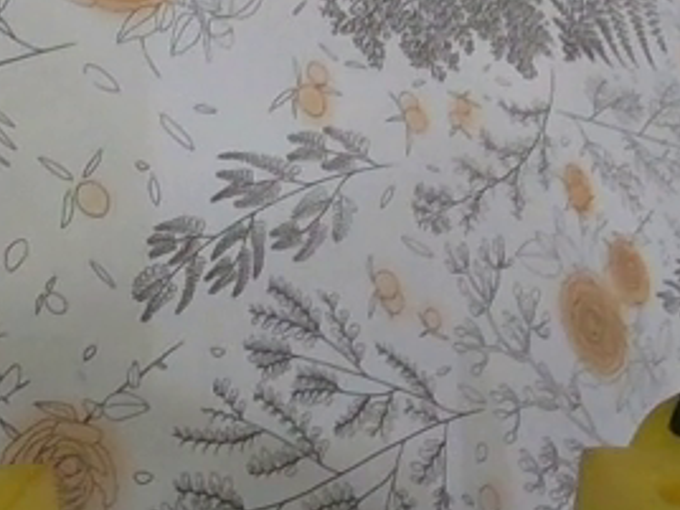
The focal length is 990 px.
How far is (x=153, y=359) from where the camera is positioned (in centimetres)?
23.5

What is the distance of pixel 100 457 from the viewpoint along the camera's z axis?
218 millimetres

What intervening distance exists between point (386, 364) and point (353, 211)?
4.6cm

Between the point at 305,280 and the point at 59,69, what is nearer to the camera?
the point at 59,69

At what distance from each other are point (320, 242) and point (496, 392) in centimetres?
7.9

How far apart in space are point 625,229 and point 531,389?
0.360ft

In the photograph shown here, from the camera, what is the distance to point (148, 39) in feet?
0.864

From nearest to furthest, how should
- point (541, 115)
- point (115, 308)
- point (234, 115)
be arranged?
point (115, 308) < point (234, 115) < point (541, 115)

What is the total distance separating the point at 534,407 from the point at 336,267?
0.294 ft

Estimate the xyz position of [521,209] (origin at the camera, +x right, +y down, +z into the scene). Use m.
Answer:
(0.065, -0.017, 0.363)

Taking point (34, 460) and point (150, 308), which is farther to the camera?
point (150, 308)

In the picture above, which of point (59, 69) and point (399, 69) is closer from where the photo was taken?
point (59, 69)

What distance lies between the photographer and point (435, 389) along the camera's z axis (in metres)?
0.301

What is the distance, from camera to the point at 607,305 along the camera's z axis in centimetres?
38.2

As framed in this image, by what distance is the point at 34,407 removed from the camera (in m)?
0.211

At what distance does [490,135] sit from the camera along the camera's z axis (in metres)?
0.364

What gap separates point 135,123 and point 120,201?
2.4 centimetres

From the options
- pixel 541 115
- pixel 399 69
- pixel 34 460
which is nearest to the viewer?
pixel 34 460

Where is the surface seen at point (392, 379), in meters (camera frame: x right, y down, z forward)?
(0.014, 0.035, 0.289)

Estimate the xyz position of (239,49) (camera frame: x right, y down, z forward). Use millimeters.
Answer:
(-30, -61, 287)

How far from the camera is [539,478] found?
1.054 ft

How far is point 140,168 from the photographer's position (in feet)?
0.815
